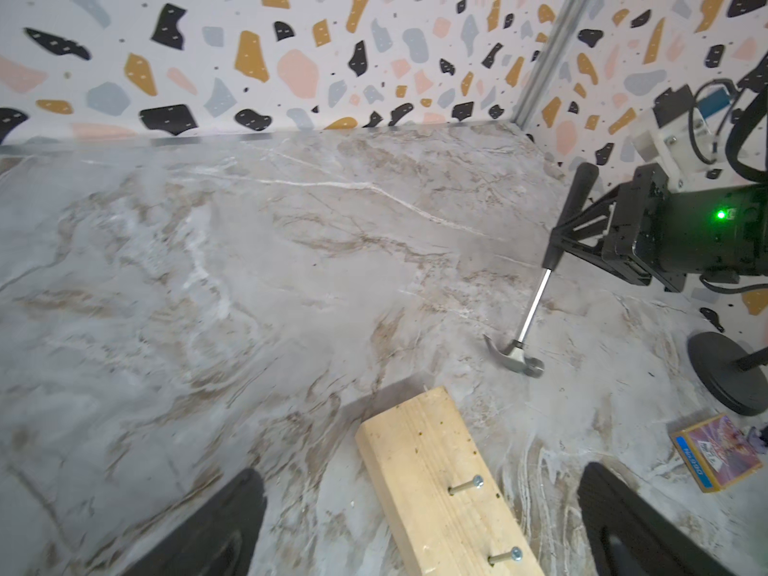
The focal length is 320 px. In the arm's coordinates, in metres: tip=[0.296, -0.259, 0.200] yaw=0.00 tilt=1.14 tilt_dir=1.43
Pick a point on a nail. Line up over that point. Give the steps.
Nail: pixel (475, 483)
Spot straight below the gripper: (347, 532)
Offset right in the picture ≈ 0.086 m
Offset up in the picture ≈ 0.027 m
Picture right, in the arm's axes = (cos(yaw), sin(yaw)) = (cos(0.00), sin(0.00)) = (1.000, 0.000)
Picture up, in the arm's axes = (-sin(yaw), cos(yaw)) = (0.000, 1.000)
Move = offset right × picture right + offset up × picture up = 0.086 × (1.000, 0.000) + 0.027 × (0.000, 1.000) = (0.086, 0.027) m
New position = tip + move = (0.296, -0.259) + (0.086, 0.027) = (0.382, -0.232) m
Distance to move = √(0.086² + 0.027²) = 0.090 m
Lined up before moving (within 0.02 m)? 0.090 ≥ 0.02, so no
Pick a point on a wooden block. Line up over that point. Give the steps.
Wooden block: pixel (418, 449)
Spot straight below the gripper: (347, 532)
Offset right in the picture ≈ 0.044 m
Offset up in the picture ≈ 0.048 m
Picture right, in the arm's axes = (cos(yaw), sin(yaw)) = (cos(0.00), sin(0.00)) = (1.000, 0.000)
Picture up, in the arm's axes = (-sin(yaw), cos(yaw)) = (0.000, 1.000)
Move = offset right × picture right + offset up × picture up = 0.044 × (1.000, 0.000) + 0.048 × (0.000, 1.000) = (0.044, 0.048) m
New position = tip + move = (0.296, -0.259) + (0.044, 0.048) = (0.340, -0.211) m
Distance to move = √(0.044² + 0.048²) = 0.065 m
Lined up before moving (within 0.02 m)? 0.065 ≥ 0.02, so no
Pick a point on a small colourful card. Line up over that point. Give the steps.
Small colourful card: pixel (719, 454)
Spot straight below the gripper: (347, 532)
Offset right in the picture ≈ 0.396 m
Offset up in the picture ≈ 0.071 m
Picture right, in the arm's axes = (cos(yaw), sin(yaw)) = (cos(0.00), sin(0.00)) = (1.000, 0.000)
Picture up, in the arm's axes = (-sin(yaw), cos(yaw)) = (0.000, 1.000)
Move = offset right × picture right + offset up × picture up = 0.396 × (1.000, 0.000) + 0.071 × (0.000, 1.000) = (0.396, 0.071) m
New position = tip + move = (0.296, -0.259) + (0.396, 0.071) = (0.692, -0.188) m
Distance to move = √(0.396² + 0.071²) = 0.402 m
Lined up before moving (within 0.02 m)? 0.402 ≥ 0.02, so no
